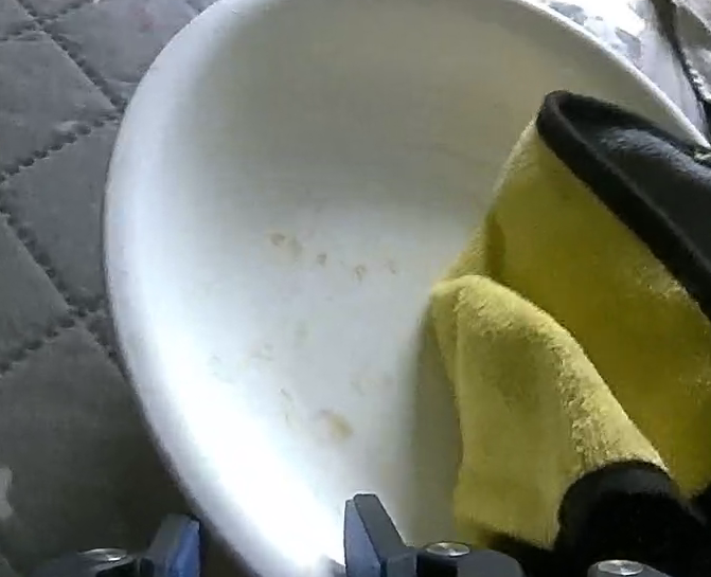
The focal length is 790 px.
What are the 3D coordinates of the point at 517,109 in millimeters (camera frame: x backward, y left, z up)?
(-222, -47, 52)

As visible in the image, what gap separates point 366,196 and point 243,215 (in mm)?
40

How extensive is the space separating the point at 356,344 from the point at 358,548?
7.1 centimetres

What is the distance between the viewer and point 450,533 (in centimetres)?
17.5

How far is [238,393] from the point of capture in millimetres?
156

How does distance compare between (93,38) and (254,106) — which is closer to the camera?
(254,106)

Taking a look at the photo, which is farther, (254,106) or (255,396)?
(254,106)

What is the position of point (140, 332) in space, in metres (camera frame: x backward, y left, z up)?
(-0.132, 0.037, -0.007)

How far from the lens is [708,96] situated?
35.4 centimetres

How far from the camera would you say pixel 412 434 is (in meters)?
0.185

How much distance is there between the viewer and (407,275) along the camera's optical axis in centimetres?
20.4

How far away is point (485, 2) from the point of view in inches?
8.47

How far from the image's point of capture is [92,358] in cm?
20.3

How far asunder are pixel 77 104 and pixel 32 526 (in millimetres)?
137

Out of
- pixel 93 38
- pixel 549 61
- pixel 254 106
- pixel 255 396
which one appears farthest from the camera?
pixel 93 38

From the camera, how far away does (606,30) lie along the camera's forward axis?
0.358 meters

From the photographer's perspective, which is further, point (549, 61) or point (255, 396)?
point (549, 61)

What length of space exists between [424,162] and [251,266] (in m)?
0.066

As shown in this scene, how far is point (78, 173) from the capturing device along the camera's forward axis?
231 millimetres

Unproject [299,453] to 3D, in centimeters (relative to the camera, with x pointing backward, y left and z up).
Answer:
(-16.1, 1.1, -3.4)

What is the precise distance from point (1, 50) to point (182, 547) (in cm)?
20.5

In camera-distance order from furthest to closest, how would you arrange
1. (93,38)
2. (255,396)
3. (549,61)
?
(93,38) → (549,61) → (255,396)

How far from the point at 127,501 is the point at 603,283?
0.126 metres
